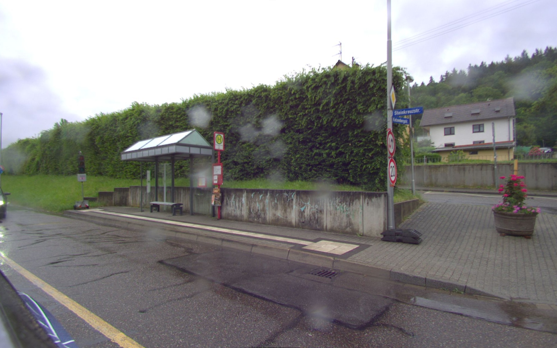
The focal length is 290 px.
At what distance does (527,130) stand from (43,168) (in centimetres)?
8876

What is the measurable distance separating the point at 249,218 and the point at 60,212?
11.5 metres

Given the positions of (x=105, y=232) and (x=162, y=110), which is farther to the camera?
(x=162, y=110)

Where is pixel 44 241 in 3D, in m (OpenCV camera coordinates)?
(-5.90, 1.72, 7.44)

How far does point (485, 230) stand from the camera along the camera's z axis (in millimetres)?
6630

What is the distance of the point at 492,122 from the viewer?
48.1m

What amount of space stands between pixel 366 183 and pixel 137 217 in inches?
338

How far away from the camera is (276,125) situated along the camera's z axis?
11.3 m

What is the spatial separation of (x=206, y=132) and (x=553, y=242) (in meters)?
12.3

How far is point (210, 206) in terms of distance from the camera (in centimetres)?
1135

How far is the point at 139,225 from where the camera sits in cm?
966

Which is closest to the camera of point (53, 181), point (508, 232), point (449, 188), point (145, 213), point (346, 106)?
point (508, 232)

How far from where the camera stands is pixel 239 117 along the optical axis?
1240 centimetres

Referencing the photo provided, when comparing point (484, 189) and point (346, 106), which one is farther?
point (484, 189)

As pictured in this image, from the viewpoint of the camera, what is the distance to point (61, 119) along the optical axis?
999 inches

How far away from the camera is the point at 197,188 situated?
11926mm

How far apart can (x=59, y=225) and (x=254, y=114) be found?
27.3 feet

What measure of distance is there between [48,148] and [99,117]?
10.7 m

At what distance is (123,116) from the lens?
1853 cm

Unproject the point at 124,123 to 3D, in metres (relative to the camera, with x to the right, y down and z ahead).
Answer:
(-9.30, -3.00, 17.99)

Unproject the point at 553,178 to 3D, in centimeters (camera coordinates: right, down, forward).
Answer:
(1242, 23, 1288)

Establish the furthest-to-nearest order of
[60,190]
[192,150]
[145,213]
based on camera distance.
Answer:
1. [60,190]
2. [145,213]
3. [192,150]

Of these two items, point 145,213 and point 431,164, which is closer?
point 145,213
